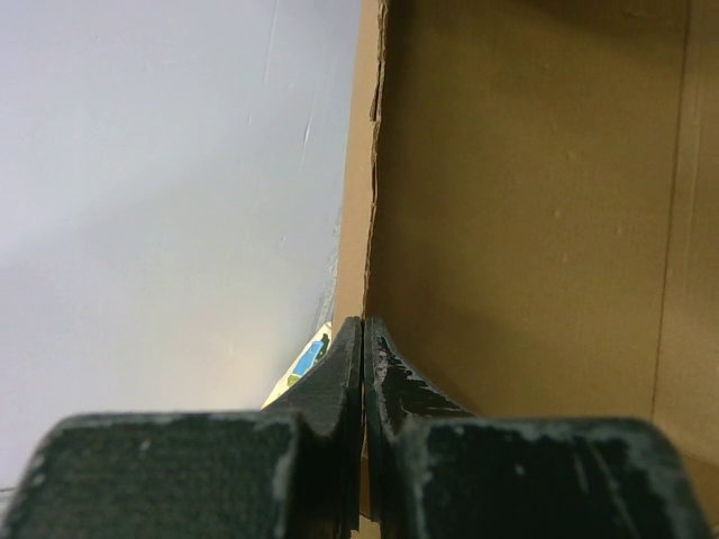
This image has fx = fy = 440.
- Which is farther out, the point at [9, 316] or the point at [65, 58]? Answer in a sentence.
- The point at [9, 316] is more distant.
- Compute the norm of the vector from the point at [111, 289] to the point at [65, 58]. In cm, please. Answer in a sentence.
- That's roughly 25.9 centimetres.
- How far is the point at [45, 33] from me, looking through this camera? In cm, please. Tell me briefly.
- Depth: 41.1 centimetres.
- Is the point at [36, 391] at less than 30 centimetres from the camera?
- no
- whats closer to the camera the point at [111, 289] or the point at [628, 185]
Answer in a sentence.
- Pretty sure it's the point at [628, 185].
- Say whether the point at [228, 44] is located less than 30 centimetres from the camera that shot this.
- no
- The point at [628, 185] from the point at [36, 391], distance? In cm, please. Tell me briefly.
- Approximately 68.8 centimetres.
